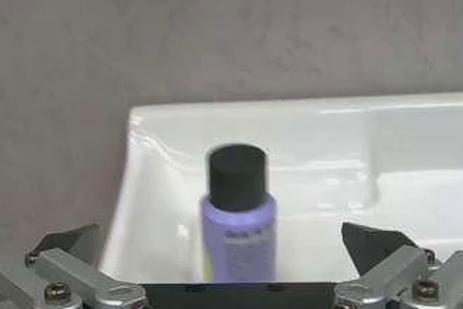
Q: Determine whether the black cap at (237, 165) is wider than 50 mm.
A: Nope
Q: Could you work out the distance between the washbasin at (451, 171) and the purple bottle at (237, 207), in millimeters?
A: Approximately 277 mm
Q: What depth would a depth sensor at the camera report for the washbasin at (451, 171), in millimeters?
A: Approximately 486 mm
